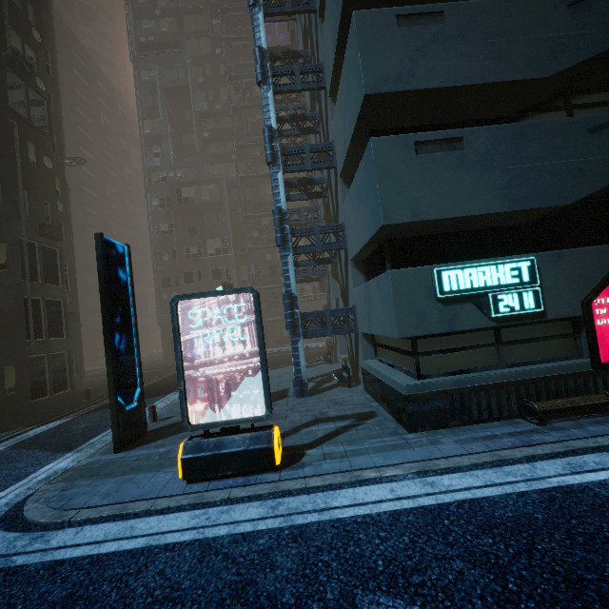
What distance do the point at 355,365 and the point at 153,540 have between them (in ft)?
29.6

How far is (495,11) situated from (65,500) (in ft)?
44.3

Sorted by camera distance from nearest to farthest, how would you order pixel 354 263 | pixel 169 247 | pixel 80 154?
pixel 354 263
pixel 169 247
pixel 80 154

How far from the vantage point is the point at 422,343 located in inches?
274

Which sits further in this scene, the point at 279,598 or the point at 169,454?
the point at 169,454

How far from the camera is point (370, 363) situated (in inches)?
388

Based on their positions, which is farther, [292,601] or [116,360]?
[116,360]

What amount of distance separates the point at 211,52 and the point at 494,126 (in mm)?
40696

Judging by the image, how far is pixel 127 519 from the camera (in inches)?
186

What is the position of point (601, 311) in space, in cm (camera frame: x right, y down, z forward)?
(659, 16, 675)

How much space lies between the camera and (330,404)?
922 centimetres

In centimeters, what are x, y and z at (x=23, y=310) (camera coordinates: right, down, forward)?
(-1372, 30, 1486)

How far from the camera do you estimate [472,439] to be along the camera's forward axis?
5824 mm

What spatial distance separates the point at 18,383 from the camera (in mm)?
14625

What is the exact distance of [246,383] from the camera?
1423cm

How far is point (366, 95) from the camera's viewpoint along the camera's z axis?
6891 mm

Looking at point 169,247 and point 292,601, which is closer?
point 292,601

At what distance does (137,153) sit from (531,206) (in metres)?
73.3

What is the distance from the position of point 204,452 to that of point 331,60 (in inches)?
459

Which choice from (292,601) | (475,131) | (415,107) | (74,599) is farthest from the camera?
(415,107)

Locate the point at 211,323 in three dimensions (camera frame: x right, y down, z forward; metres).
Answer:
(-10.26, 2.05, 33.69)

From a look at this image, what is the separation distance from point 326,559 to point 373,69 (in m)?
8.97

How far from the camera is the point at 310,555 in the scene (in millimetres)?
3518
